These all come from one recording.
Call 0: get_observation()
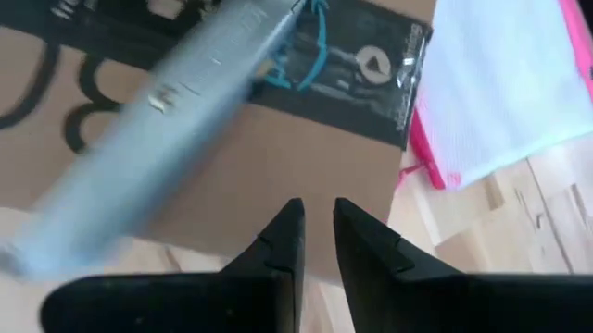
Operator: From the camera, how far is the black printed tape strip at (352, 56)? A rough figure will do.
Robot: 6 inches
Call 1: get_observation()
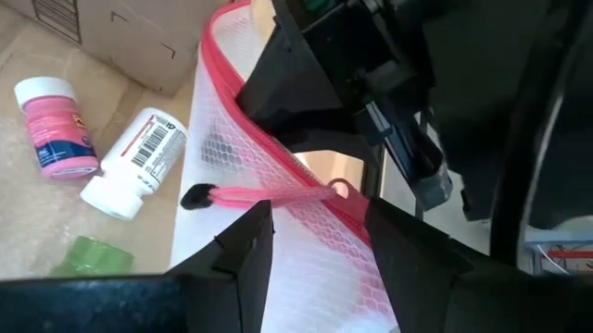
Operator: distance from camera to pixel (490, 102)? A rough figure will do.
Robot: 3 inches
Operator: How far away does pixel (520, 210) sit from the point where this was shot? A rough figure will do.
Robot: 3 inches
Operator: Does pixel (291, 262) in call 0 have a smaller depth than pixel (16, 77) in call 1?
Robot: yes
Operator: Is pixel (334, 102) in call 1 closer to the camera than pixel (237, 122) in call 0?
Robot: yes
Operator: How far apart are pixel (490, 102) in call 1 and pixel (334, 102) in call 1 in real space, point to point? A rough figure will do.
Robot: 2 inches
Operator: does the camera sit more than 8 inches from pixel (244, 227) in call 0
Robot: no
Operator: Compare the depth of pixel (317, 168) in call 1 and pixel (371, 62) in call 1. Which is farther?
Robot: pixel (317, 168) in call 1
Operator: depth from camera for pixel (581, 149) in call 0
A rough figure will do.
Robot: 12 inches
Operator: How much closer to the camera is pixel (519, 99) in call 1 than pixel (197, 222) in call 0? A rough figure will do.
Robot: 2 inches
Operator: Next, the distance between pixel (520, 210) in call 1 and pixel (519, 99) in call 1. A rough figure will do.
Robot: 1 inch
